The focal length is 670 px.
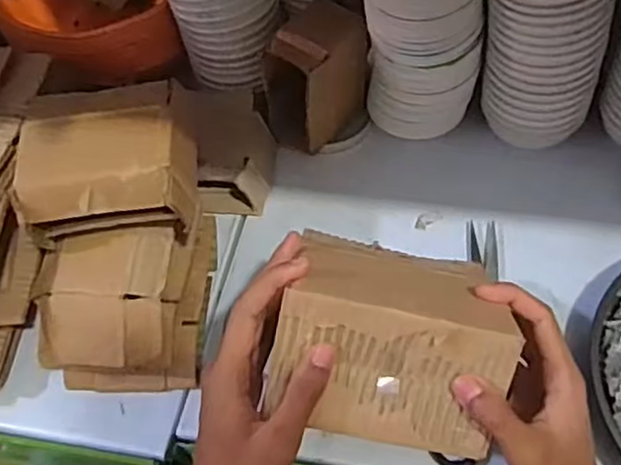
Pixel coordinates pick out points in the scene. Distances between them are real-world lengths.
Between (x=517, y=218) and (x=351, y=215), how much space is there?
141 millimetres

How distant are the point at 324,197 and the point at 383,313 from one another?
0.814 ft

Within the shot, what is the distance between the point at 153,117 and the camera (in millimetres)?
439

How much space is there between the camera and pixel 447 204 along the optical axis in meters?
0.584

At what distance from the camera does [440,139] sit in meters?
0.606

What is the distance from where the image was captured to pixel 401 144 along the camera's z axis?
608 millimetres

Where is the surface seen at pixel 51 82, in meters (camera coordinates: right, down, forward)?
(-0.207, -0.120, 0.549)

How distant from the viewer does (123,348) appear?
449 millimetres

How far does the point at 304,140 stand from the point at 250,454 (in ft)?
0.976

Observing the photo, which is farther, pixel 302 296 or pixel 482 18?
pixel 482 18

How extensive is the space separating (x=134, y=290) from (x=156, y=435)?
4.35 inches

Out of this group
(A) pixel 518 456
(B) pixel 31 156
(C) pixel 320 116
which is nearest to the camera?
(A) pixel 518 456

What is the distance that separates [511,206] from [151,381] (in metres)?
0.328

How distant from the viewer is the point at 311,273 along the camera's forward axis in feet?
1.263

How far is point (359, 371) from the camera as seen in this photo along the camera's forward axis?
0.374 metres

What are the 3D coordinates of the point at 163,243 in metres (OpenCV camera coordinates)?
(-0.101, 0.008, 0.466)

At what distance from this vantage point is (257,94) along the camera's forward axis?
58.6 cm

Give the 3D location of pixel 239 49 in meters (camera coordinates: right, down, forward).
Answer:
(-0.060, -0.155, 0.577)

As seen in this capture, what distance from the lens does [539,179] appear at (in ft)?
1.899

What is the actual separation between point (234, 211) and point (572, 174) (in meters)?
0.293

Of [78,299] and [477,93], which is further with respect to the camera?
[477,93]

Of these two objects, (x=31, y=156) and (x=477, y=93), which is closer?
(x=31, y=156)

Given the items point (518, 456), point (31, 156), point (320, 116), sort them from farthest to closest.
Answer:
point (320, 116) > point (31, 156) > point (518, 456)
